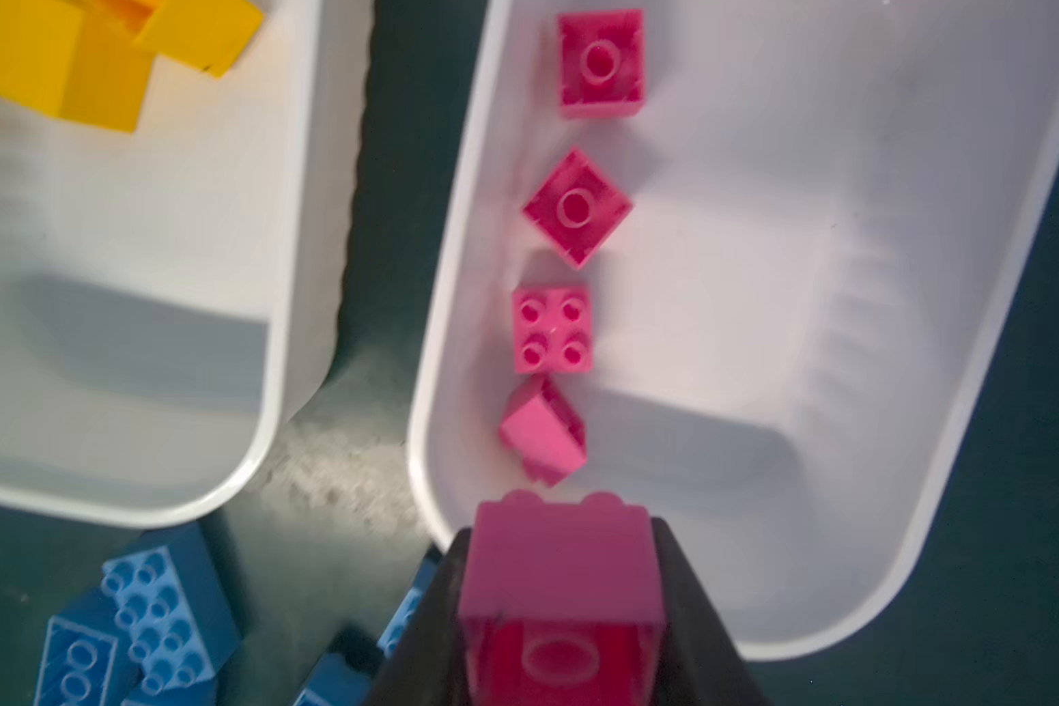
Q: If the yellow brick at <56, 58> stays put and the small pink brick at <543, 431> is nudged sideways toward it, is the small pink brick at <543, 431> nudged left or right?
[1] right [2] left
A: [2] left
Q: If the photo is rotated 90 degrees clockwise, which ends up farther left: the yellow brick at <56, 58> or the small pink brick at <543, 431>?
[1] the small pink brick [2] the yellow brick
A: [1] the small pink brick
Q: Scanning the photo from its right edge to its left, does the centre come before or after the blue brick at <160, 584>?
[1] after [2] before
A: [2] before
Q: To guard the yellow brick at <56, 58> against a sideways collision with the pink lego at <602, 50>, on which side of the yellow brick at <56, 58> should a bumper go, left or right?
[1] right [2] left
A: [1] right
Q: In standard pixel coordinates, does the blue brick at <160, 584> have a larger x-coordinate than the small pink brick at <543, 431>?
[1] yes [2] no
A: [2] no
